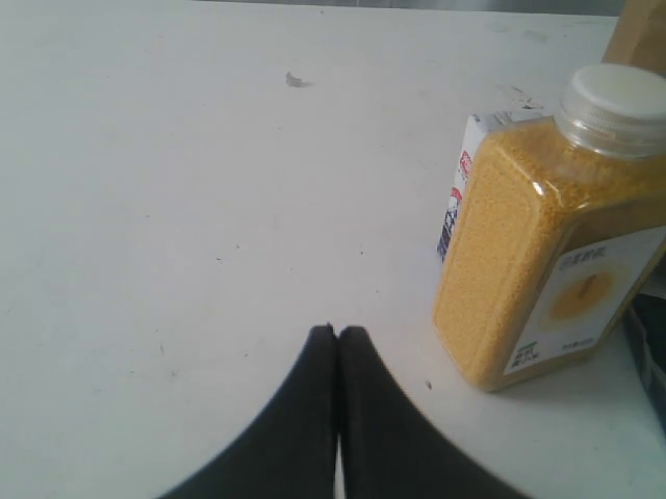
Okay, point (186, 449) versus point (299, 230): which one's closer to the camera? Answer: Point (186, 449)
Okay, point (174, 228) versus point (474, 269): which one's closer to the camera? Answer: Point (474, 269)
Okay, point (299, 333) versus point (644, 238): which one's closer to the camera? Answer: Point (644, 238)
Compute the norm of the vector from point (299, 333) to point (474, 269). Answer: 105 mm
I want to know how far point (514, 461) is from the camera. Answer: 237 mm
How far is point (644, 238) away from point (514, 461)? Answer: 115 mm
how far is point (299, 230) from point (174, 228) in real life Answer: 83 mm
